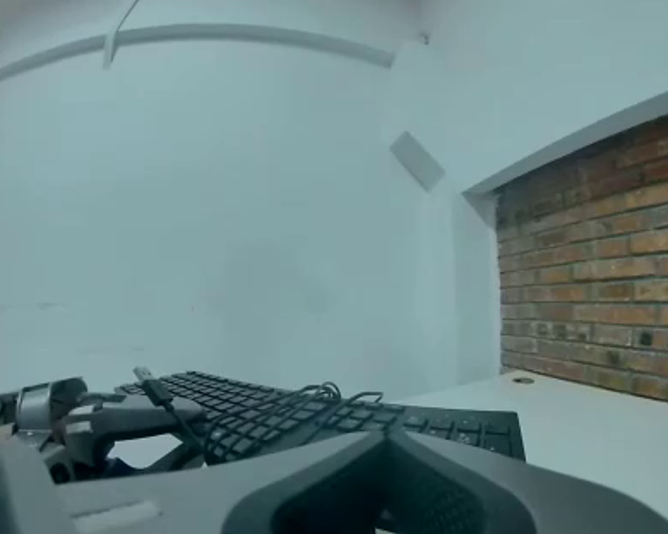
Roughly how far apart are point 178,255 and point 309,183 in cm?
54.4

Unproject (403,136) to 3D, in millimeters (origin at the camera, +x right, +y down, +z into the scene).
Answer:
(274, -569, 1052)

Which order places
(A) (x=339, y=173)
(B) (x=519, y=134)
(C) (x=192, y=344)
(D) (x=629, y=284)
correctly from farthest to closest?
(A) (x=339, y=173)
(C) (x=192, y=344)
(B) (x=519, y=134)
(D) (x=629, y=284)

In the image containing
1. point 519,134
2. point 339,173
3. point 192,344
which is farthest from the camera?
point 339,173

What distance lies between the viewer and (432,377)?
91.3 cm

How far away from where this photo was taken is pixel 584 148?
548mm

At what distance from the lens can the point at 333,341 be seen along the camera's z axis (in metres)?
0.93

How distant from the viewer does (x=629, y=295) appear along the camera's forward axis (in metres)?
0.40

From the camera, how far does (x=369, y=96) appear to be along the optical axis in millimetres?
1116

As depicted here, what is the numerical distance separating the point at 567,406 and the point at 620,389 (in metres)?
0.20

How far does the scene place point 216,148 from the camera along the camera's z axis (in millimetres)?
998

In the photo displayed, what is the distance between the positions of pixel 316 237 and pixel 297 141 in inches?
16.18

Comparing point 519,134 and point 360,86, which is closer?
point 519,134

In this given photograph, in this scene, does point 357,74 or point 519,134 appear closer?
point 519,134

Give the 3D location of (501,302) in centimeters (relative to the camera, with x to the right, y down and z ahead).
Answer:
(63.9, 12.1, 86.2)

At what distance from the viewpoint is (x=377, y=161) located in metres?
1.06

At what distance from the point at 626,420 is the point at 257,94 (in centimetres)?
160.8

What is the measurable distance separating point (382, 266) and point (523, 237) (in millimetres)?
538

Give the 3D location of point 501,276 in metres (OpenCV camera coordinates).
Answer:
(0.642, 0.020, 0.878)

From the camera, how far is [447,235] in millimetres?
914

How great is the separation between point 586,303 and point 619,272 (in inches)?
5.22

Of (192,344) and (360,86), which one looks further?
(360,86)

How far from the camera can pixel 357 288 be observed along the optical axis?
0.96 m
